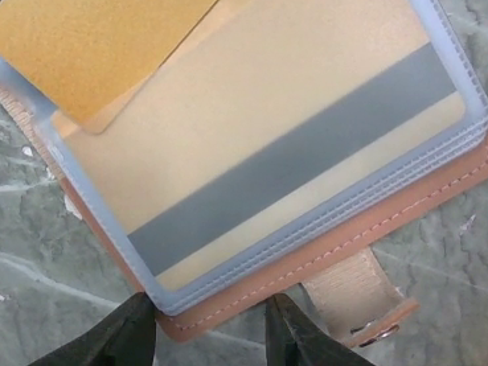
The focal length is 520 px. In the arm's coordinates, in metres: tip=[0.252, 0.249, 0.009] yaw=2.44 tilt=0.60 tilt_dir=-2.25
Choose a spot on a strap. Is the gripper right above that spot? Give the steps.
Strap: pixel (361, 308)
Where the gripper would land: (218, 296)
Error right in the picture ≈ 0.043 m
Error up in the picture ≈ -0.004 m
Picture right, in the arm's axes = (cos(yaw), sin(yaw)) = (cos(2.44), sin(2.44)) = (-0.764, 0.645)
Picture up, in the arm's axes = (-sin(yaw), cos(yaw)) = (-0.645, -0.764)
Move = error right · picture right + error up · picture up = 0.043 · (-0.764, 0.645) + (-0.004) · (-0.645, -0.764) = (-0.030, 0.031) m
Goal = tip + move = (0.252, 0.249) + (-0.030, 0.031) = (0.222, 0.280) m
Distance to move = √((-0.030)² + 0.031²) = 0.043 m
Lined up (within 0.02 m)? 0.043 ≥ 0.02, so no
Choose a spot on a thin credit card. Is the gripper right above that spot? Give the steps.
Thin credit card: pixel (85, 7)
Where the gripper would land: (218, 296)
Error right in the picture ≈ -0.029 m
Error up in the picture ≈ 0.075 m
Picture right, in the arm's axes = (cos(yaw), sin(yaw)) = (cos(2.44), sin(2.44)) = (-0.764, 0.645)
Picture up, in the arm's axes = (-sin(yaw), cos(yaw)) = (-0.645, -0.764)
Move = error right · picture right + error up · picture up = -0.029 · (-0.764, 0.645) + 0.075 · (-0.645, -0.764) = (-0.026, -0.076) m
Goal = tip + move = (0.252, 0.249) + (-0.026, -0.076) = (0.226, 0.173) m
Distance to move = √((-0.026)² + (-0.076)²) = 0.080 m
Lined up (within 0.02 m)? 0.080 ≥ 0.02, so no
